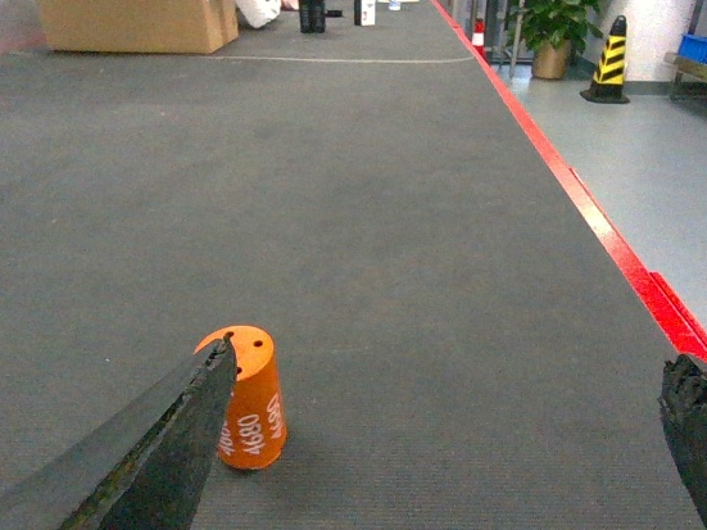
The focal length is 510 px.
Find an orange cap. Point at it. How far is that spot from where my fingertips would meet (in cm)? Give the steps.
Where the fingertips would meet: at (429, 350), depth ≈ 10.1 cm
Orange cap: at (249, 401), depth ≈ 28.2 cm
Ahead = object depth − fingertip depth = 28.2 − 10.1 = 18.1 cm
Right of the fingertips ≈ -8.3 cm
Down from the fingertips ≈ 6.9 cm
Straight-line distance = √(ahead² + right² + down²) = √(18.1² + (-8.3)² + 6.9²) = 21.1 cm
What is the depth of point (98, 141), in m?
0.817
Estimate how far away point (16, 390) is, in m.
0.365
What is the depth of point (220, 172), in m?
0.714
